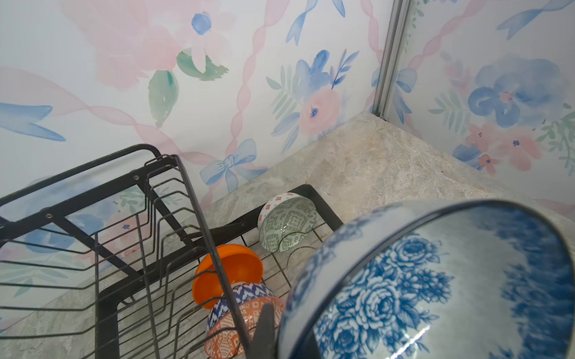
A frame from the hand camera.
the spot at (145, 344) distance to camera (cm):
37.3
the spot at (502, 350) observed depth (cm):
10.9
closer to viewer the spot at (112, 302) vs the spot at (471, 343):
spot at (471, 343)
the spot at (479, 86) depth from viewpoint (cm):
53.4
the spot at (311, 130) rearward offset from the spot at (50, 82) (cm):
35.1
